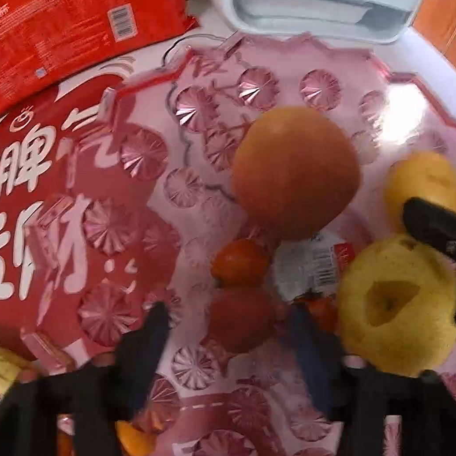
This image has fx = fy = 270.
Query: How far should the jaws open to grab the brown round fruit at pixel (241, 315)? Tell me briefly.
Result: Maybe 3.2 cm.
